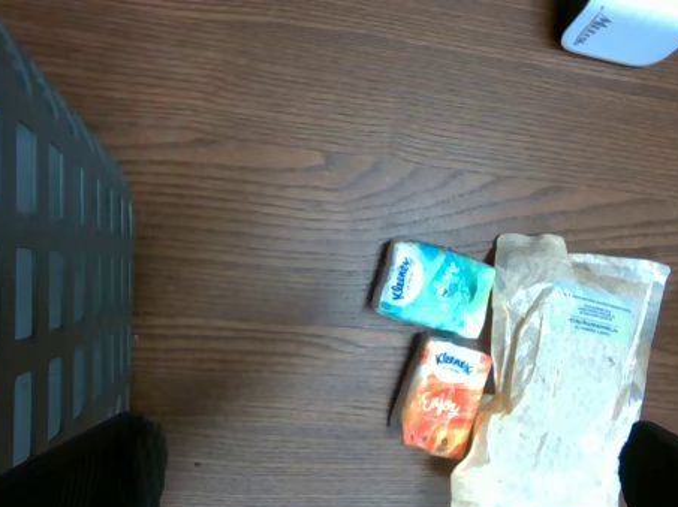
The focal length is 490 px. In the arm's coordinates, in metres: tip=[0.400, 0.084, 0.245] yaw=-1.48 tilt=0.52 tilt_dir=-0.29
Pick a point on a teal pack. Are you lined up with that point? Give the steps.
Teal pack: pixel (434, 290)
Where the gripper would land: (313, 325)
Error right in the image ≈ 0.079 m
Error up in the image ≈ 0.026 m
Image right, in the arm's axes = (cos(yaw), sin(yaw)) = (cos(-1.48), sin(-1.48)) = (0.091, -0.996)
Image up, in the arm's axes = (-sin(yaw), cos(yaw)) = (0.996, 0.091)
Move = error right × image right + error up × image up = 0.079 × (0.091, -0.996) + 0.026 × (0.996, 0.091) = (0.033, -0.076) m
Target = tip + move = (0.400, 0.084) + (0.033, -0.076) = (0.433, 0.008) m
Length of the move = √(0.033² + (-0.076)²) = 0.083 m
Lined up (within 0.02 m)? 0.083 ≥ 0.02, so no
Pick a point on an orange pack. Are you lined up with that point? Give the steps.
Orange pack: pixel (448, 374)
Where the gripper would land: (313, 325)
Error right in the image ≈ 0.090 m
Error up in the image ≈ -0.031 m
Image right, in the arm's axes = (cos(yaw), sin(yaw)) = (cos(-1.48), sin(-1.48)) = (0.091, -0.996)
Image up, in the arm's axes = (-sin(yaw), cos(yaw)) = (0.996, 0.091)
Move = error right × image right + error up × image up = 0.090 × (0.091, -0.996) + (-0.031) × (0.996, 0.091) = (-0.023, -0.092) m
Target = tip + move = (0.400, 0.084) + (-0.023, -0.092) = (0.377, -0.008) m
Length of the move = √((-0.023)² + (-0.092)²) = 0.095 m
Lined up (within 0.02 m)? 0.095 ≥ 0.02, so no
